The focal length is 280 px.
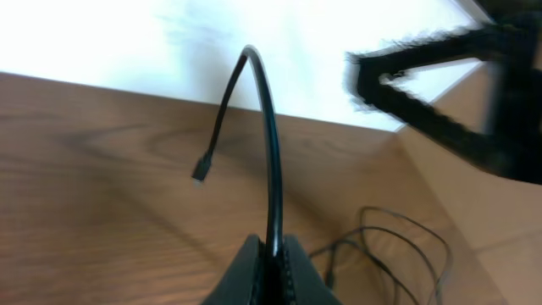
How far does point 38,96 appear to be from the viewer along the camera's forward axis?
0.352 metres

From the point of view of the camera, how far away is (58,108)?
357 mm

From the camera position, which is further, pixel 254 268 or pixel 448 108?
pixel 448 108

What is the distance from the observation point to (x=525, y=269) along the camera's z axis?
0.694m

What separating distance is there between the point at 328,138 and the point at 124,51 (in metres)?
0.473

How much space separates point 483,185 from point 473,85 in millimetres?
282

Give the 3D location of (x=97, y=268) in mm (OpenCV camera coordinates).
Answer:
(-182, 119, 282)

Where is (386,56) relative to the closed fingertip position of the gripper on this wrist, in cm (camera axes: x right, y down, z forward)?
(5.1, -7.6, 2.5)

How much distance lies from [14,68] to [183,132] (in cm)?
22.1

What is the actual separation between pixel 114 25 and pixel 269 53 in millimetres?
232

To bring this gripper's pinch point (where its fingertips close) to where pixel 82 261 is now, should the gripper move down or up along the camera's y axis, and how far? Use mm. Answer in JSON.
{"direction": "down", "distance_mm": 77}

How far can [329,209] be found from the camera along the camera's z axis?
53.3 cm

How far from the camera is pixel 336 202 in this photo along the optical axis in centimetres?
55.9

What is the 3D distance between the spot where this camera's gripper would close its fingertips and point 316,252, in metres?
0.386

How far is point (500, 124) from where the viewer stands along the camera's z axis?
11.1cm

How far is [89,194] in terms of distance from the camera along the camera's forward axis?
318 millimetres

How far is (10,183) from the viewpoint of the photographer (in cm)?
28.4

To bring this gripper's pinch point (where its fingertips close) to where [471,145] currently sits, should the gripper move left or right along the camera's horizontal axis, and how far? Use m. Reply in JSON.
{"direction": "right", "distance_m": 0.082}

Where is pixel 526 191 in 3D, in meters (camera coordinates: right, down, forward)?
(0.648, 0.098, 0.698)

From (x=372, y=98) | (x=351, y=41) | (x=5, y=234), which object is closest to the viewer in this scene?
(x=372, y=98)

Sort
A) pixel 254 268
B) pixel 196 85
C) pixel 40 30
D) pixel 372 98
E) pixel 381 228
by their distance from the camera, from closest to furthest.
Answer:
pixel 254 268
pixel 372 98
pixel 40 30
pixel 196 85
pixel 381 228

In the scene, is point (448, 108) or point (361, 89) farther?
point (448, 108)

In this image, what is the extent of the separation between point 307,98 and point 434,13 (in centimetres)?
29.0

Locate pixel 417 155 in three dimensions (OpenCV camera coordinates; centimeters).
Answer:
(47.0, 0.9, 89.7)

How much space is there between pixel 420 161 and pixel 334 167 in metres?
0.423

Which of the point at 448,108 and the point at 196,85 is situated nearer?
the point at 196,85

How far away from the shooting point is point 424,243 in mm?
650
